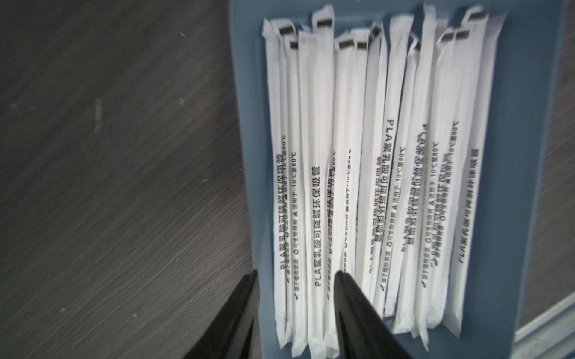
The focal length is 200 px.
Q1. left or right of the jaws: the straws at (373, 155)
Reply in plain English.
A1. Should be right.

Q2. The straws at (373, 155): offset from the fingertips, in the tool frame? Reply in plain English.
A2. It's 2.4in to the right, 1.3in up and 3.0in forward.

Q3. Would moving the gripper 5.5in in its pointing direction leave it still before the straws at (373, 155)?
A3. no

